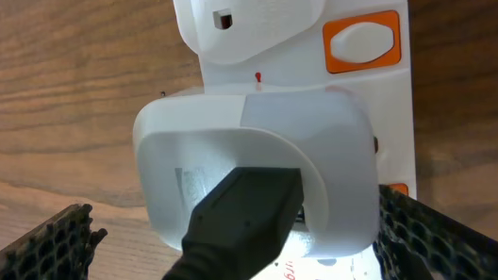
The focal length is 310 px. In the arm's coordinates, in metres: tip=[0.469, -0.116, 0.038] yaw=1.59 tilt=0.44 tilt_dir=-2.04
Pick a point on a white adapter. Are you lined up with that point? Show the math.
White adapter: at (291, 10)
Going straight down, the gripper lands at: (257, 165)
Error right in the image ~ 0.017 m
Error up in the image ~ 0.064 m
Image right, in the arm's axes = (cos(yaw), sin(yaw)) = (cos(1.59), sin(1.59)) = (-0.019, 1.000)
Image up, in the arm's axes = (-sin(yaw), cos(yaw)) = (-1.000, -0.019)
Move = error right * image right + error up * image up = 0.017 * (-0.019, 1.000) + 0.064 * (-1.000, -0.019) = (-0.064, 0.016) m
Goal = tip + move = (0.469, -0.116) + (-0.064, 0.016) = (0.405, -0.100) m
Length of the move = sqrt((-0.064)**2 + 0.016**2) = 0.066 m
Lined up (within 0.02 m)? 0.066 >= 0.02, so no
